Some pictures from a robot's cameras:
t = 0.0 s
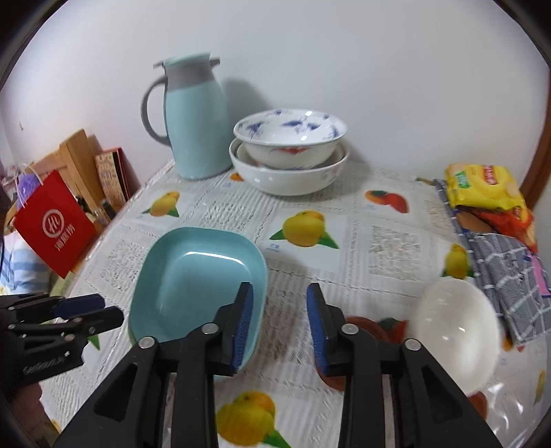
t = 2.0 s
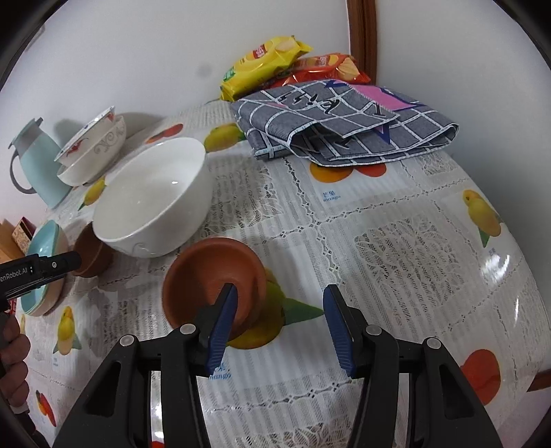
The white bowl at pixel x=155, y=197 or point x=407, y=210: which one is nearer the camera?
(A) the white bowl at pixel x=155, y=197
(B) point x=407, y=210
B
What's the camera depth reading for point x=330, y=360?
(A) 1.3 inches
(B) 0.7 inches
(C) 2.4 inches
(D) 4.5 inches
D
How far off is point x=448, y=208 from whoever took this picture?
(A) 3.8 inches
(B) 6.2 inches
B
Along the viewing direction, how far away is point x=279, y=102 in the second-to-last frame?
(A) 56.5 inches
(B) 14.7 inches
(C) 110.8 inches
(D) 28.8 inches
B
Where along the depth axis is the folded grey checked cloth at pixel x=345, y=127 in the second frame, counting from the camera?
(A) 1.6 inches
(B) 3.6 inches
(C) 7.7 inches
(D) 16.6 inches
C
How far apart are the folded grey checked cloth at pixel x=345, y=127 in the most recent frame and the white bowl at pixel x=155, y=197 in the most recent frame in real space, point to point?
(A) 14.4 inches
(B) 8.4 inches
B
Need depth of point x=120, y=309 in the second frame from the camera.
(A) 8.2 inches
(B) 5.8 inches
B
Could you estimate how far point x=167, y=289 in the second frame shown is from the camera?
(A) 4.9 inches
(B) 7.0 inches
A
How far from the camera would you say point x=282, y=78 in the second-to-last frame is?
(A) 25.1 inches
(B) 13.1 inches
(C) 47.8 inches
B
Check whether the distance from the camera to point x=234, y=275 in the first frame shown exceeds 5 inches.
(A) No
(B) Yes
B
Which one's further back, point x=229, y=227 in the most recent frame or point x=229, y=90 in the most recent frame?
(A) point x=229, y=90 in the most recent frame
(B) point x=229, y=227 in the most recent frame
A
